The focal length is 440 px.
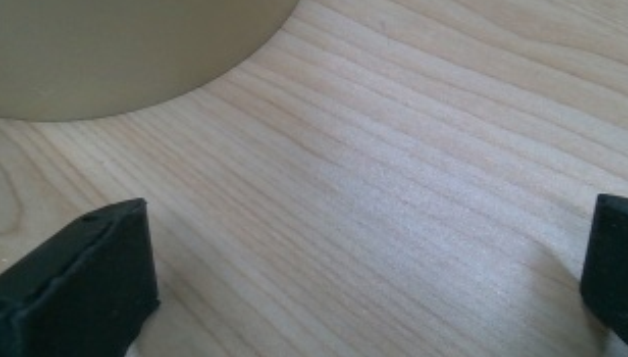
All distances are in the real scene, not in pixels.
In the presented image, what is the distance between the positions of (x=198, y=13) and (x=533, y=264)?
98mm

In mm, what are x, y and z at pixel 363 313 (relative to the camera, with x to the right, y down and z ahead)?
(11, 29, 95)

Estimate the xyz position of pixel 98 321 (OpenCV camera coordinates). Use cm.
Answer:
(-3.3, 2.2, 6.8)

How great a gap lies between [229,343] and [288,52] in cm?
8.1

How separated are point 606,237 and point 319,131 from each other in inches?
2.69

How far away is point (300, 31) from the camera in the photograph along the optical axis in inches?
5.22

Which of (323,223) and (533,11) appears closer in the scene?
(323,223)

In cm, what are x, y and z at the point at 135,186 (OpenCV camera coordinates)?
(-4.4, 0.2, 11.0)

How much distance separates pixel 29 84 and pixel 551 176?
0.421 ft

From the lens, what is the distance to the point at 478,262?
9.9 cm

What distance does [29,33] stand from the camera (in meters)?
0.093

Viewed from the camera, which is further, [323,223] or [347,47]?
[347,47]

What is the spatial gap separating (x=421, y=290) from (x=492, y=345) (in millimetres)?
18

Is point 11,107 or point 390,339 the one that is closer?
point 390,339

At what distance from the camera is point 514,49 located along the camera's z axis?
0.127 meters

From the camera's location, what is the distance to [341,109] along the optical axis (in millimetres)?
119

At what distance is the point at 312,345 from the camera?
9.2 cm

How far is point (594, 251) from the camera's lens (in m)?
0.080

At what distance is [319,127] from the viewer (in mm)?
117

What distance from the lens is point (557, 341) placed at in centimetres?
9.1

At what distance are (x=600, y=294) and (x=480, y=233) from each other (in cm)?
2.8
